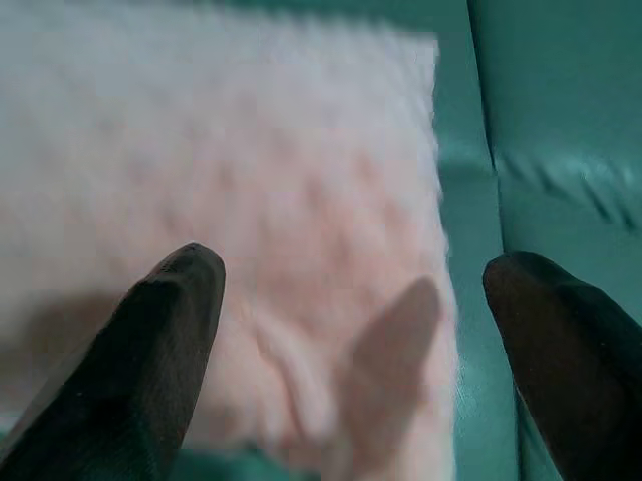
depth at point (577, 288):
76 millimetres
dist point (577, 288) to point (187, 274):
76 millimetres
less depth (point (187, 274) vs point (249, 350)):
point (187, 274)
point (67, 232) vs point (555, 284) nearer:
point (555, 284)
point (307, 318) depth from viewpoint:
118 millimetres
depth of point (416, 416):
114 millimetres
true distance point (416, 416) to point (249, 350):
50 millimetres
